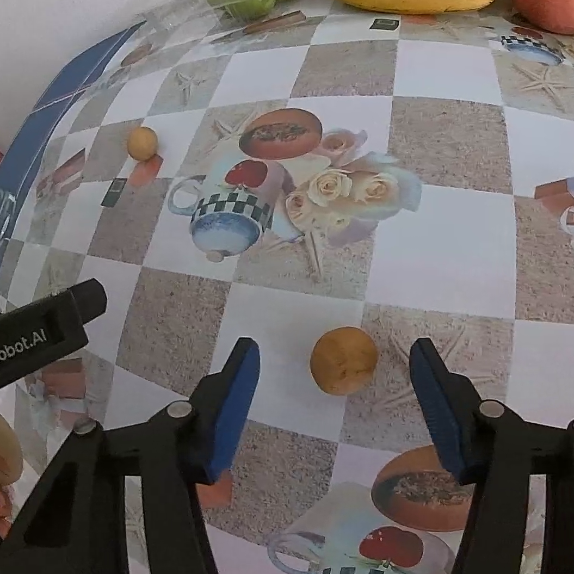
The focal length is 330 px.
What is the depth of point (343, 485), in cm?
11.3
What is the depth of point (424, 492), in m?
0.106
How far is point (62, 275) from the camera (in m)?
0.190
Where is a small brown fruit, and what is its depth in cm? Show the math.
Position in the image: (343, 360)
Opposite edges: (313, 375), (374, 344)
Span in pixels = sqrt((374 - 313)^2 + (375 - 344)^2) = 68 px
Actual span: about 2.5 cm
Distance from the camera = focal length * actual span / span in pixels = 330 * 2.5 / 68 = 12.1 cm
